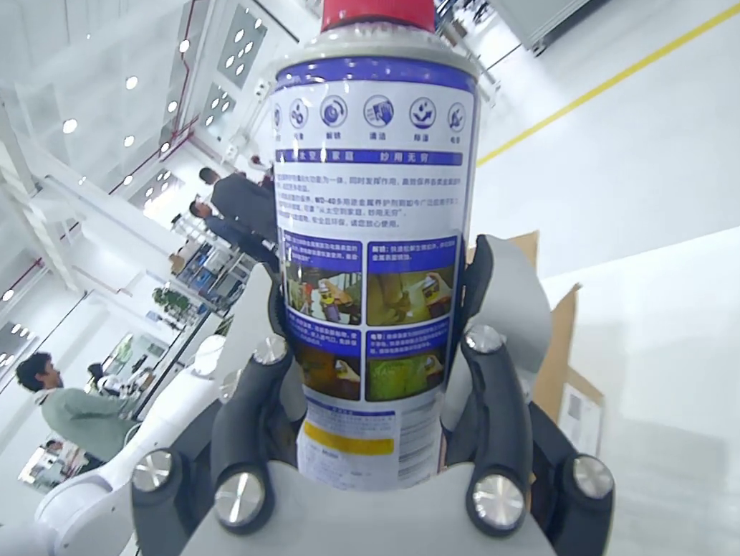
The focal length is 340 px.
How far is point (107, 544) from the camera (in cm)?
43.0
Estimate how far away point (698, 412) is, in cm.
32.1
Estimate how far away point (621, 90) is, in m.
1.836
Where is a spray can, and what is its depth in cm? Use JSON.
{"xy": [375, 108], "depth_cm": 7.8}
